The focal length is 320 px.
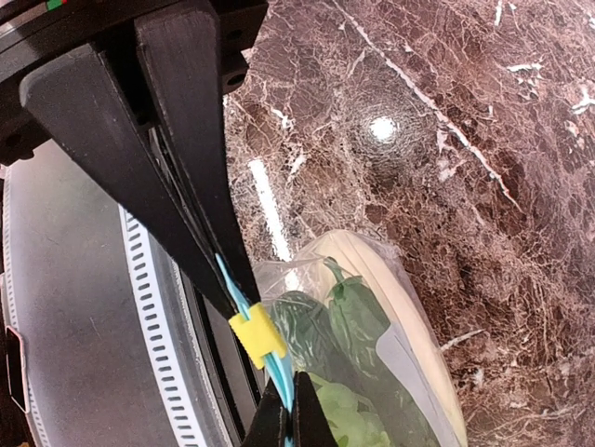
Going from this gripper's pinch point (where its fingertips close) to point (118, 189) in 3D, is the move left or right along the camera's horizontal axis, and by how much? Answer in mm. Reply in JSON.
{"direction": "left", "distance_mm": 37}

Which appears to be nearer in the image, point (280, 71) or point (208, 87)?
point (208, 87)

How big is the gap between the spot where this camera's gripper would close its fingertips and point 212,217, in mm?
60

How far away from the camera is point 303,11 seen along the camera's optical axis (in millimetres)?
293

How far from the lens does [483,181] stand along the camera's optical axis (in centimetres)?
21.7

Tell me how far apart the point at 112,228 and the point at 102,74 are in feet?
1.066

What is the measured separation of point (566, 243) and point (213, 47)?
0.900 feet

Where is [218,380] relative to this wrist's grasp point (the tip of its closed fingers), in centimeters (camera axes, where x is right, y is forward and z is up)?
(-6.5, 17.0, -9.1)

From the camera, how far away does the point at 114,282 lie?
31.9 cm

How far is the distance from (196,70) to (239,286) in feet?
0.171

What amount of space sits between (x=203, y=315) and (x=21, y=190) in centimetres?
45.9

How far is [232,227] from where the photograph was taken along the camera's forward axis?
75 mm

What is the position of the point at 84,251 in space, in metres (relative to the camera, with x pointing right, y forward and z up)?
(-0.259, 0.345, -0.035)

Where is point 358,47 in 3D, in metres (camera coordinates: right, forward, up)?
(0.066, 0.266, 0.167)

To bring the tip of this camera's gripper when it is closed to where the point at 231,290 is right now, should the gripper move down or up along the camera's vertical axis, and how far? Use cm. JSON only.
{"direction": "up", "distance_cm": 3.6}

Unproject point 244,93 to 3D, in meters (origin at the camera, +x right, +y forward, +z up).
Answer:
(-0.044, 0.299, 0.130)

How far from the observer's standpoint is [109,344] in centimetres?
31.3

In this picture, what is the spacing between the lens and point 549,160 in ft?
0.651

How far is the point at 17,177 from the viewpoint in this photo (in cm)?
45.2

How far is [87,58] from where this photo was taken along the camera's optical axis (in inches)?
1.97

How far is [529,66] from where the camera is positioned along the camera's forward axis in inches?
8.26

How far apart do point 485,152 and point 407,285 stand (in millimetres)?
125

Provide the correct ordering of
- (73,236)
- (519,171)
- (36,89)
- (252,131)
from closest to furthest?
(36,89) → (519,171) → (252,131) → (73,236)

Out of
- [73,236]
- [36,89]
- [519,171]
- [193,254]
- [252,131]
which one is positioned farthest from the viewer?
[73,236]

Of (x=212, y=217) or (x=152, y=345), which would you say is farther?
(x=152, y=345)

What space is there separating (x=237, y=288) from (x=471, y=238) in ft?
0.673
